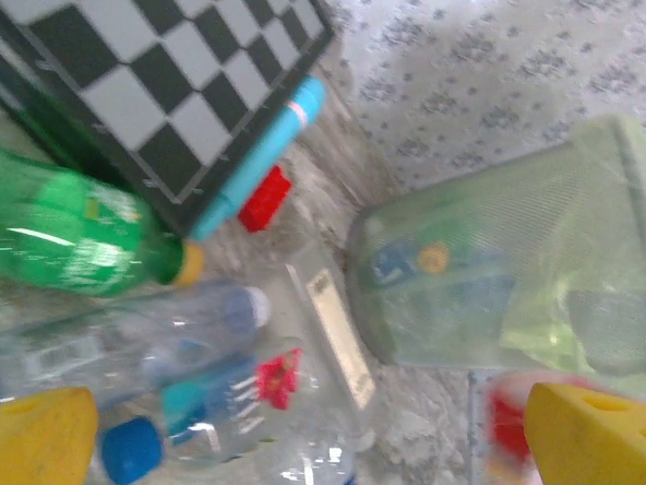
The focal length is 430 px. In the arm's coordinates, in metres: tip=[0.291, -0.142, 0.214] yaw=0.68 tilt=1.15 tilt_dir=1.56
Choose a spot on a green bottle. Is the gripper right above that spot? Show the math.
Green bottle: pixel (45, 232)
Going straight down, the gripper lands at: (14, 402)
Error right in the image ≈ -0.006 m (measured parallel to the ground, though from here the point appears right of the landing spot)
Error up in the image ≈ 0.072 m
Image right, in the arm's axes = (cos(yaw), sin(yaw)) = (cos(0.68), sin(0.68)) = (0.778, 0.629)
Image up, in the arm's axes = (-sin(yaw), cos(yaw)) = (-0.629, 0.778)
Move = error right × image right + error up × image up = -0.006 × (0.778, 0.629) + 0.072 × (-0.629, 0.778) = (-0.050, 0.052) m
New position = tip + move = (0.291, -0.142) + (-0.050, 0.052) = (0.241, -0.090) m
Length of the move = √((-0.050)² + 0.052²) = 0.072 m
Lined up (within 0.02 m)? 0.072 ≥ 0.02, so no
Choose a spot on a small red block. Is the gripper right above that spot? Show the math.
Small red block: pixel (264, 197)
Going straight down, the gripper lands at: (14, 402)
Error right in the image ≈ 0.173 m
Error up in the image ≈ 0.168 m
Image right, in the arm's axes = (cos(yaw), sin(yaw)) = (cos(0.68), sin(0.68)) = (0.778, 0.629)
Image up, in the arm's axes = (-sin(yaw), cos(yaw)) = (-0.629, 0.778)
Move = error right × image right + error up × image up = 0.173 × (0.778, 0.629) + 0.168 × (-0.629, 0.778) = (0.029, 0.240) m
New position = tip + move = (0.291, -0.142) + (0.029, 0.240) = (0.320, 0.098) m
Length of the move = √(0.029² + 0.240²) = 0.242 m
Lined up (within 0.02 m)? 0.242 ≥ 0.02, so no
